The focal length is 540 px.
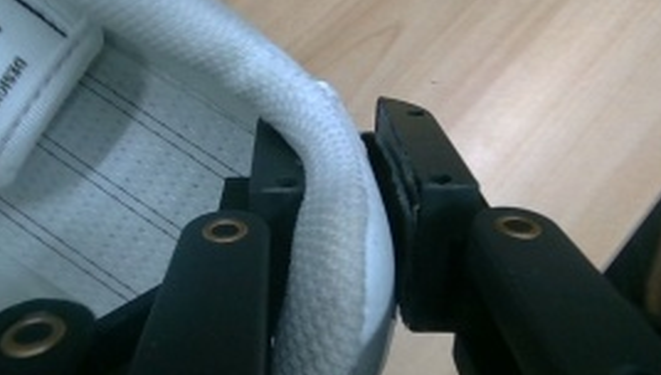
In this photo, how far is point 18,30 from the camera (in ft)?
0.399

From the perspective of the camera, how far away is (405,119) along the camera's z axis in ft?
0.362

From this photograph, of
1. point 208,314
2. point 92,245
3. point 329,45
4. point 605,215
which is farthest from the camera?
point 605,215

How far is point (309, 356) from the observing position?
0.247 ft

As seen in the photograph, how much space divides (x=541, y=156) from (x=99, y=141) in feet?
0.540

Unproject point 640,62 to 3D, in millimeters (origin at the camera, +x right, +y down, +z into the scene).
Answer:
(130, -53, 229)

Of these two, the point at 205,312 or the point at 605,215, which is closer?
the point at 205,312

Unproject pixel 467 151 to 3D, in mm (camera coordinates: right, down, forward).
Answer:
(52, -14, 209)

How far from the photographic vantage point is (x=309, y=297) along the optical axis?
0.079m

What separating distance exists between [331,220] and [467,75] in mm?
146

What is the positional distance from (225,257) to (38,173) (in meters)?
0.123

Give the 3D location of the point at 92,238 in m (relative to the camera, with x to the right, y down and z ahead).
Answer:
(-0.076, 0.016, 0.167)

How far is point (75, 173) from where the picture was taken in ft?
0.549

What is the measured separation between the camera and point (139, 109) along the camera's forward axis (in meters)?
0.167

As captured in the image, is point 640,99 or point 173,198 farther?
point 640,99

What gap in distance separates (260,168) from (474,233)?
0.120 feet

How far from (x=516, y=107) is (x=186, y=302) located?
182mm

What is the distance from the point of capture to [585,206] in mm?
219

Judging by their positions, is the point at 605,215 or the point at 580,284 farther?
the point at 605,215

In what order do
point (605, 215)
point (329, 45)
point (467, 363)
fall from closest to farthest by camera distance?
point (467, 363)
point (329, 45)
point (605, 215)

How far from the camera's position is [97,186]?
0.552 ft

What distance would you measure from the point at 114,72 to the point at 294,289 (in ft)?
0.387

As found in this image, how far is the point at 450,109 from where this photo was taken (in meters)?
0.209
